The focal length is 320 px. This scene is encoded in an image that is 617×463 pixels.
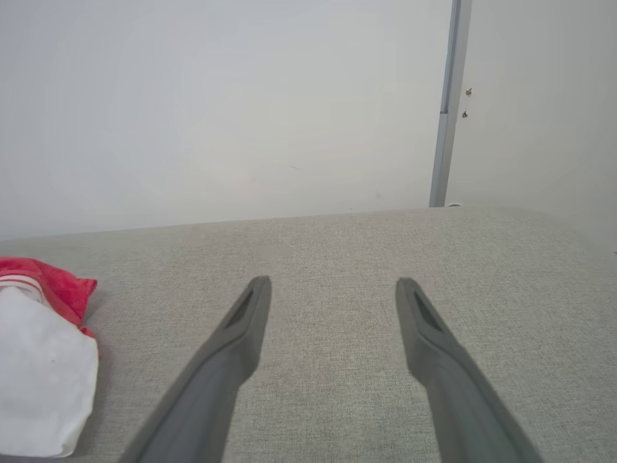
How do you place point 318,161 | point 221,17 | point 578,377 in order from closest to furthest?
point 578,377
point 221,17
point 318,161

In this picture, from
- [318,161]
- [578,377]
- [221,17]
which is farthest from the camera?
[318,161]

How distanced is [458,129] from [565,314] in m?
0.443

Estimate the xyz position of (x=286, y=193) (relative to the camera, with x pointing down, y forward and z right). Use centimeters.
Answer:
(-6.7, 57.9, -3.9)

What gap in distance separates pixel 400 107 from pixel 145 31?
1.278ft

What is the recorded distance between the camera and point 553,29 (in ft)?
1.652

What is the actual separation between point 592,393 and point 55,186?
0.730 meters

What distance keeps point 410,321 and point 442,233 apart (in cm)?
29.2

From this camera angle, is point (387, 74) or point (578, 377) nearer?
point (578, 377)

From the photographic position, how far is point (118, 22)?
1.467 feet

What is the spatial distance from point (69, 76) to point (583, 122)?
88.8cm

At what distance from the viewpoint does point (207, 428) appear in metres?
0.067

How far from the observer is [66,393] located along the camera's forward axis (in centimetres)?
18.7

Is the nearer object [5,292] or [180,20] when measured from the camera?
[5,292]

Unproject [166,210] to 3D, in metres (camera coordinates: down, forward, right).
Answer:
(-0.037, 0.586, -0.252)

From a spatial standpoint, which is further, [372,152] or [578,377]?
[372,152]

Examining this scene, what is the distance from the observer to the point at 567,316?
23.1 cm

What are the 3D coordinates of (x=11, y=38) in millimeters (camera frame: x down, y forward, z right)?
(-270, 449, -414)

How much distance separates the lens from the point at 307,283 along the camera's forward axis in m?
0.285

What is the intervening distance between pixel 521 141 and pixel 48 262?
30.27 inches

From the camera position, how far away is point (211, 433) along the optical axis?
6.8 cm

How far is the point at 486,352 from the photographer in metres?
0.210

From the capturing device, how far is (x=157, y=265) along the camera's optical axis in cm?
33.3
